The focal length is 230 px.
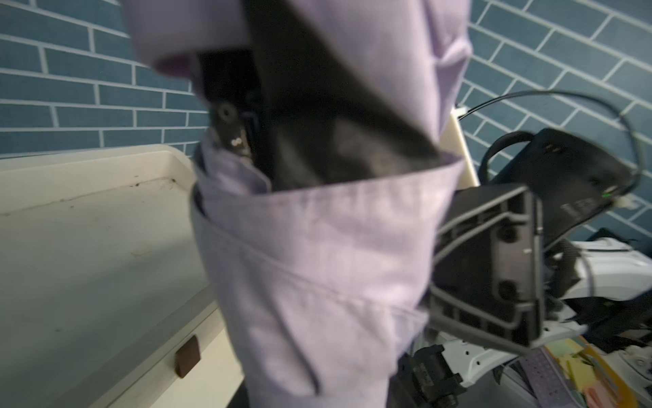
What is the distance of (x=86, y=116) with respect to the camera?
0.419 meters

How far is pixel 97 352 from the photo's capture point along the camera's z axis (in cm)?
15.0

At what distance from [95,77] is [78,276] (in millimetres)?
408

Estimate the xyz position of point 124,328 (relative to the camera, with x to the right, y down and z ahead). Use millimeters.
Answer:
(-141, 74, 165)

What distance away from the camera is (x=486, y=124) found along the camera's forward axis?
54.7 cm

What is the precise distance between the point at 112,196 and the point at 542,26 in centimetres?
76.9

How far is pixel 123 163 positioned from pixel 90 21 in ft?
0.960

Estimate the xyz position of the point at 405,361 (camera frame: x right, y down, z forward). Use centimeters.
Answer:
(16.9, 25.7, 44.0)

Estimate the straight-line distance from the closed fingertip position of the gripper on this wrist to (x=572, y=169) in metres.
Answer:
0.190

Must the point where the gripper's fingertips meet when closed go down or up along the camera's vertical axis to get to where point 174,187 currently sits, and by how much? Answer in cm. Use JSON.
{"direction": "up", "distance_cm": 8.8}

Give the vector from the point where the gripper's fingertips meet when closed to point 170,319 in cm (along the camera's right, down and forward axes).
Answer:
(-11.8, 2.4, 8.6)

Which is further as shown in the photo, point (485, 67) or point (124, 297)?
point (485, 67)

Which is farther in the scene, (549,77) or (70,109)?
(549,77)

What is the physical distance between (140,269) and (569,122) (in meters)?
0.774

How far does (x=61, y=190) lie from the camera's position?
21.6 centimetres

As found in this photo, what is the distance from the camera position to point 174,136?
1.913 ft

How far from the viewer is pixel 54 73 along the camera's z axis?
1.181 ft

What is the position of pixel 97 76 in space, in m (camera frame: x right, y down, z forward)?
(-0.388, -0.235, 0.402)

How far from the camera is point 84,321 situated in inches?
6.25

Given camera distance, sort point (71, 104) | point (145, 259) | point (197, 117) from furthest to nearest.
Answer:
point (197, 117), point (71, 104), point (145, 259)

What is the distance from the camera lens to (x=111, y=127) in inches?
18.07

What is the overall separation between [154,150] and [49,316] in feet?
0.620

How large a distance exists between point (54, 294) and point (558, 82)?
0.807 meters

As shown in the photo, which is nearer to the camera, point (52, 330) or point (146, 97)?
point (52, 330)

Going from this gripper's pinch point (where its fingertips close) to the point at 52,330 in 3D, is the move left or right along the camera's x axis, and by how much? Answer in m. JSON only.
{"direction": "left", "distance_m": 0.174}

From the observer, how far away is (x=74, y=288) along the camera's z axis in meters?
0.170

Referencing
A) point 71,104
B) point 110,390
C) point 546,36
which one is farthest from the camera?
point 546,36
